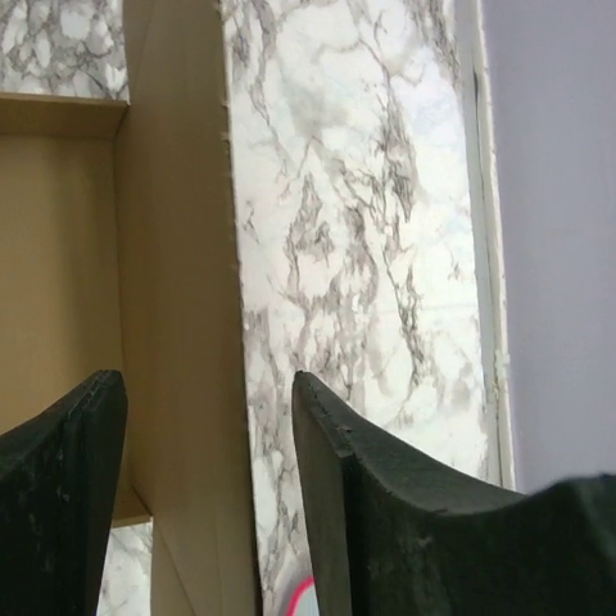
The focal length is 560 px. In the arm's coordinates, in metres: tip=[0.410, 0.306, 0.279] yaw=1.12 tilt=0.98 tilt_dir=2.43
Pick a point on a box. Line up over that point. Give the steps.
Box: pixel (9, 253)
Where the gripper would land: (91, 359)
Offset right in the image ≈ -0.055 m
Offset up in the image ≈ 0.072 m
Image right, in the arm's axes = (cos(yaw), sin(yaw)) = (cos(1.12), sin(1.12)) = (0.436, 0.900)
Image up, in the arm's axes = (-sin(yaw), cos(yaw)) = (-0.900, 0.436)
Move = offset right * image right + offset up * image up = -0.055 * (0.436, 0.900) + 0.072 * (-0.900, 0.436) = (-0.089, -0.018) m
New position = tip + move = (0.410, 0.306) + (-0.089, -0.018) = (0.321, 0.288) m
Length of the move = sqrt((-0.089)^2 + (-0.018)^2) = 0.091 m
Lined up before the move (within 0.02 m)? 0.091 >= 0.02, so no
